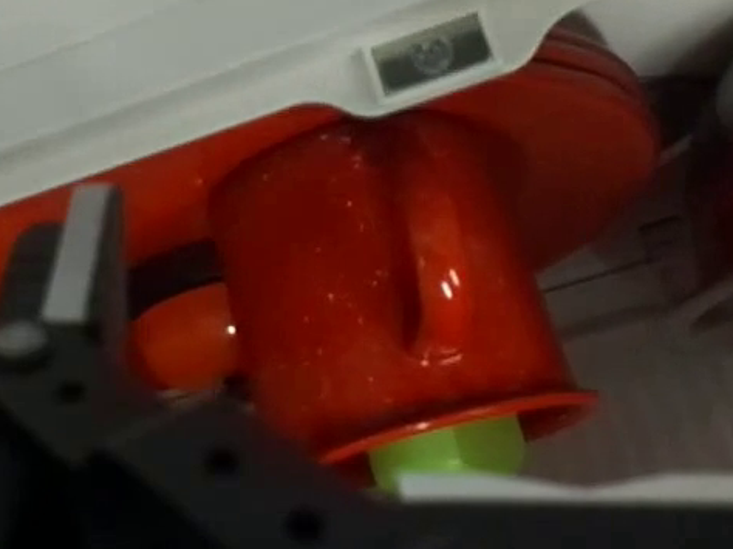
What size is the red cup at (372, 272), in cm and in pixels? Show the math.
True size ≈ 7.9 cm
Endpoints: (317, 129), (432, 428)
Apparent size = √((432 − 317)² + (428 − 129)²) = 320 px
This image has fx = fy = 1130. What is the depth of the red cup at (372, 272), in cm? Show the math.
Distance from the camera = focal length × true size ÷ apparent size = 1130 × 7.9 ÷ 320 = 27.9 cm
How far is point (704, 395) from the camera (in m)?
0.402
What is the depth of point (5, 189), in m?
0.207
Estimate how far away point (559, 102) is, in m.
0.268
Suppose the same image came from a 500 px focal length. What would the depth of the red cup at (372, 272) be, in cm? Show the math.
Distance from the camera = focal length × true size ÷ apparent size = 500 × 7.9 ÷ 320 = 12.3 cm
